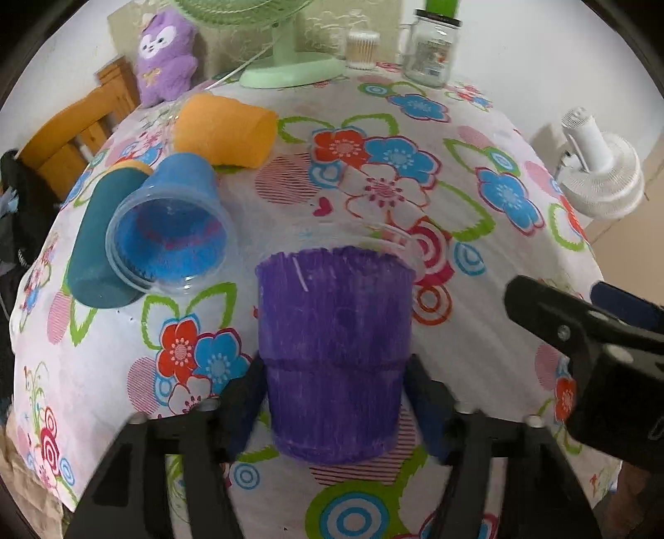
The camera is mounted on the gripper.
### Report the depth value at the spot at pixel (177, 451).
6.0 cm

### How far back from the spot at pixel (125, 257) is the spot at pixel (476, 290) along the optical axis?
3.8 cm

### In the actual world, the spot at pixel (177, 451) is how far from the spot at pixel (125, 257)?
11.3 cm

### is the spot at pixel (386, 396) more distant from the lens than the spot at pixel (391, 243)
no

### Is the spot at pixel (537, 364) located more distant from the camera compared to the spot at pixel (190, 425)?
yes

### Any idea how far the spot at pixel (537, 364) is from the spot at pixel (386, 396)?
13.3 cm

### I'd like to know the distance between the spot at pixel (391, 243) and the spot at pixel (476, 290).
6.6 cm

